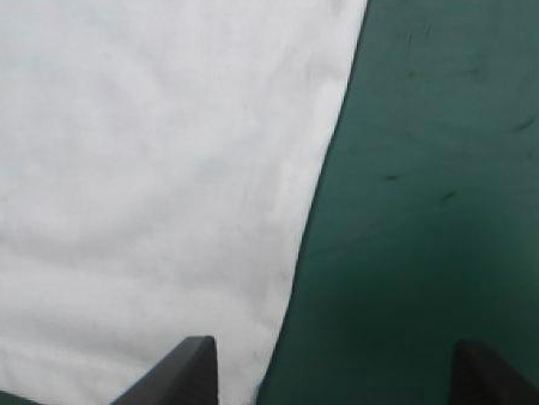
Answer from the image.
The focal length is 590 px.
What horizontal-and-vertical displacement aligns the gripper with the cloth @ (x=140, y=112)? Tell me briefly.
Correction is 0.066 metres to the left and 0.037 metres up.

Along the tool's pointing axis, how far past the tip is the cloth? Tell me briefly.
Approx. 0.104 metres.

